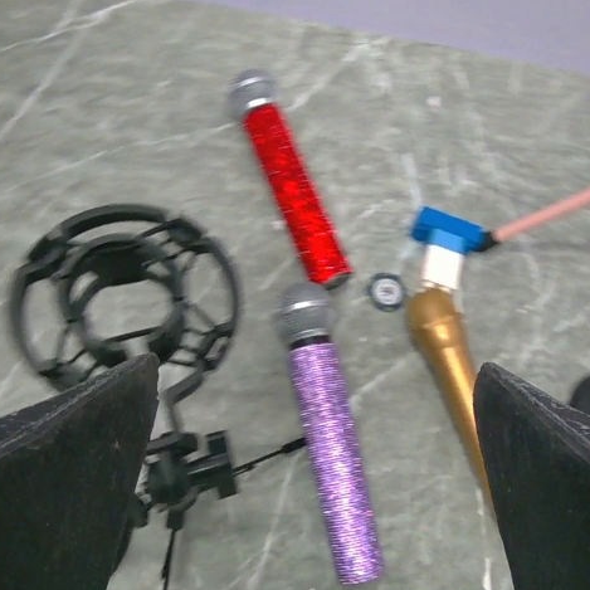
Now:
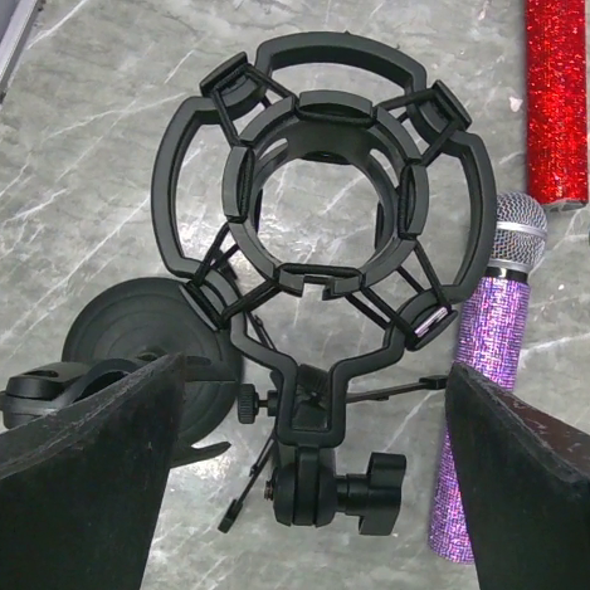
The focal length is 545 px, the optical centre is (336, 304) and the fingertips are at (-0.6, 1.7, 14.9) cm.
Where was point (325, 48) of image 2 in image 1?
[99, 216]
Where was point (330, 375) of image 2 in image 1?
[162, 397]
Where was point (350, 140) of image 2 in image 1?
[132, 261]
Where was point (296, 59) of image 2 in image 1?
[84, 228]
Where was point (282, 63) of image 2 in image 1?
[76, 232]
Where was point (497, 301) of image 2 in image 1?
[315, 362]
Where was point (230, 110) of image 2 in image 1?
[50, 265]
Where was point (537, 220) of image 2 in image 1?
[320, 295]
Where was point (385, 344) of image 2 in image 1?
[196, 374]
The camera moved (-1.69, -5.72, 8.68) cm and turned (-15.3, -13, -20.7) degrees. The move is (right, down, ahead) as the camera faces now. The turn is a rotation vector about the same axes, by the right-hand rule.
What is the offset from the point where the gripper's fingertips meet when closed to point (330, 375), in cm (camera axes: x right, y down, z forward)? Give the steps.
Same point in image 1: (162, 397)
Lens distortion: small
Corrected for the turn = (162, 397) rotated by (15.3, 13, 20.7) degrees = (294, 209)
Parallax in y = 209 - 375 = -166 px
Pixels from centre = 209 - 304 = -95 px
Depth = (focal length * move down - pixels from centre * move ahead) / parallax = (545 * (-5.72) - (-95) * 8.68) / (-166) = (-3117.4 - (-824.6)) / (-166) = -2292.8 / (-166) = 13.8 cm
Right of the camera = (x - centre x) * depth / focal length = (330 - 336) * 13.8 / 545 = -0.2 cm
Down from the camera = (y - centre y) * depth / focal length = (375 - 304) * 13.8 / 545 = 1.8 cm
Offset = (right, down, depth) - fingertips = (-0.2, 1.8, 13.8) - (-0.6, 1.7, 14.9) = (0.4, 0.1, -1.1) cm
Would the fingertips close on that exact spot? yes
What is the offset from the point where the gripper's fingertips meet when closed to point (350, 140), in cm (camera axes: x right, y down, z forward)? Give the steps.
Same point in image 1: (132, 261)
Lens distortion: small
Corrected for the turn = (132, 261) rotated by (15.3, 13, 20.7) degrees = (307, 66)
Parallax in y = 66 - 140 = -74 px
Pixels from centre = 66 - 304 = -238 px
Depth = (focal length * move down - pixels from centre * move ahead) / parallax = (545 * (-5.72) - (-238) * 8.68) / (-74) = (-3117.4 - (-2065.84)) / (-74) = -1051.56 / (-74) = 14.2 cm
Right of the camera = (x - centre x) * depth / focal length = (350 - 336) * 14.2 / 545 = 0.4 cm
Down from the camera = (y - centre y) * depth / focal length = (140 - 304) * 14.2 / 545 = -4.3 cm
Offset = (right, down, depth) - fingertips = (0.4, -4.3, 14.2) - (-0.6, 1.7, 14.9) = (1.0, -6.0, -0.7) cm
Would the fingertips close on that exact spot? no
